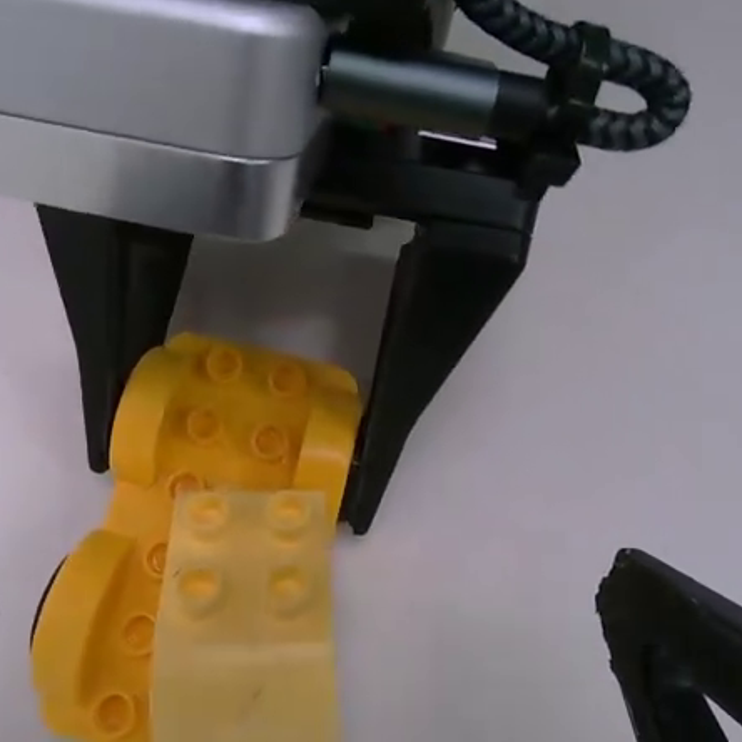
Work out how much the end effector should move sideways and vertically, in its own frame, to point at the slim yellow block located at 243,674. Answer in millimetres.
left 9 millimetres; down 34 millimetres
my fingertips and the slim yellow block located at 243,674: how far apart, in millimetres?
36 millimetres
